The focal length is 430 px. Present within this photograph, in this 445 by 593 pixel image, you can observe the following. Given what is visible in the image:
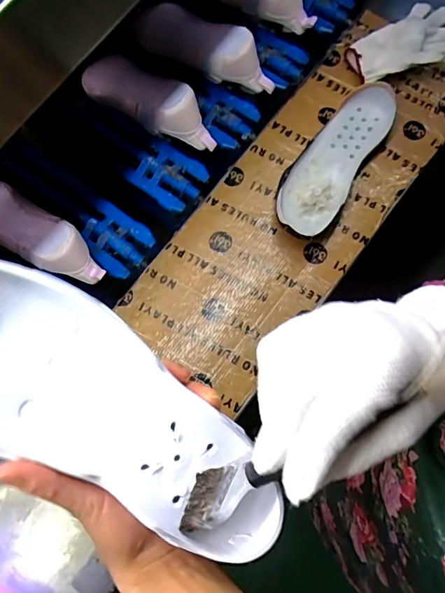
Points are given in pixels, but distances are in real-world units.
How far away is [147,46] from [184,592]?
74.7 cm

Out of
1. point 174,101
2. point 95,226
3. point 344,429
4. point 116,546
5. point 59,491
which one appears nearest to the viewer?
point 344,429

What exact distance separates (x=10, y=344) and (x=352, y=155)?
1.803 ft

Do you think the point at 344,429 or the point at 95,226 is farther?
the point at 95,226

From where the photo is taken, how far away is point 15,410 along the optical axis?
235mm

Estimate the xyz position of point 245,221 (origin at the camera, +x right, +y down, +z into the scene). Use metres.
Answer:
(0.035, -0.112, 0.641)

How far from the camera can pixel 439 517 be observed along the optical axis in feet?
0.91

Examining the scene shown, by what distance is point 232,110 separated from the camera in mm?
699

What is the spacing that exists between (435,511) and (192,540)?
0.16 meters

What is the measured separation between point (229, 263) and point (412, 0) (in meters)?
0.54

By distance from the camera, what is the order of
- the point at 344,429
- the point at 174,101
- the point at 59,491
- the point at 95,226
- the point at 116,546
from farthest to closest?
the point at 95,226 > the point at 174,101 > the point at 116,546 > the point at 59,491 > the point at 344,429

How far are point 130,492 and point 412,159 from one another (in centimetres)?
61.2

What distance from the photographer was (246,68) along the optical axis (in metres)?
0.63

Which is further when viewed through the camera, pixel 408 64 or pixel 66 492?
pixel 408 64

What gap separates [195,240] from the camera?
630mm

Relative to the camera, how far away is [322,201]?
0.60 m

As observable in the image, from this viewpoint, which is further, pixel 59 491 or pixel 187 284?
pixel 187 284

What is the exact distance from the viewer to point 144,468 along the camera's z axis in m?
0.26

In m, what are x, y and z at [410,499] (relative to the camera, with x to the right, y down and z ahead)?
(0.142, 0.153, 0.324)

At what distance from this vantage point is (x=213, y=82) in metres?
0.70

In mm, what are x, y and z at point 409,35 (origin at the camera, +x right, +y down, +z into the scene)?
(272, -380, 624)

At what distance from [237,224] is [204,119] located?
8.15 inches

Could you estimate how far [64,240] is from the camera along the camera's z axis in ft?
1.93
